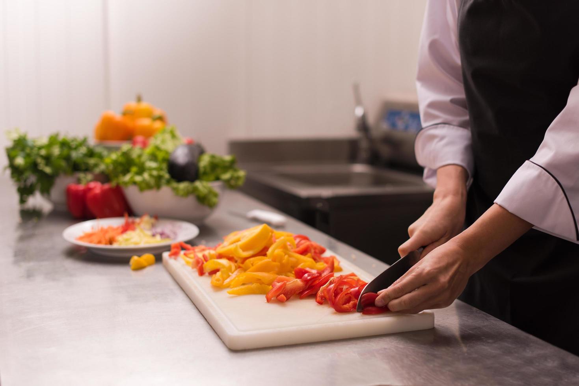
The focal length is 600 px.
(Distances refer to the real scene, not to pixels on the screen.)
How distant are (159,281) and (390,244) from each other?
114cm

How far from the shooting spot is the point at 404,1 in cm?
286

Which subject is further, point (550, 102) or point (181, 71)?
point (181, 71)

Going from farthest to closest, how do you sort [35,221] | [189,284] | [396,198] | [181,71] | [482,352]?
[181,71] → [396,198] → [35,221] → [189,284] → [482,352]

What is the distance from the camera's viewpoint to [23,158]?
1.62 m

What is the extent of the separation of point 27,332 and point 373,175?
80.1 inches

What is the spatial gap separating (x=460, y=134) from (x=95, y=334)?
0.83 metres

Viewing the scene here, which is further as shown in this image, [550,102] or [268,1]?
[268,1]

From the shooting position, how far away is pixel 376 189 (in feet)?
7.21

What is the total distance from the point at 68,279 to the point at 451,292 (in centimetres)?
68

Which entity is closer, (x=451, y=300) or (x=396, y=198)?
(x=451, y=300)

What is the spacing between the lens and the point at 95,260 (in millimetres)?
1242

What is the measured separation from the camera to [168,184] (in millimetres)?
1486

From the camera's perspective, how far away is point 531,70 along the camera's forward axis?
1.06m

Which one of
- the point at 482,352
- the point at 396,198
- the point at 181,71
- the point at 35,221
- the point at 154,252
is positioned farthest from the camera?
the point at 181,71

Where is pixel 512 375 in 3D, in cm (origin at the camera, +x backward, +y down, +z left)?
(-73, 22, -27)

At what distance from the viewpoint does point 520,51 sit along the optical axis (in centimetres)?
107

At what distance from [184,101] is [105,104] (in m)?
0.33

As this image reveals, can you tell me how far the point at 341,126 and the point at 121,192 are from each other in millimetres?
1526

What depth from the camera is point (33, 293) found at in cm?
103

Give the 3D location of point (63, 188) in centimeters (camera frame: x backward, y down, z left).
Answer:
(-165, -1, 62)

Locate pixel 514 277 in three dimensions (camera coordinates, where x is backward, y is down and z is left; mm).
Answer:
(-1149, 161, -429)

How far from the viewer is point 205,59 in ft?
8.55
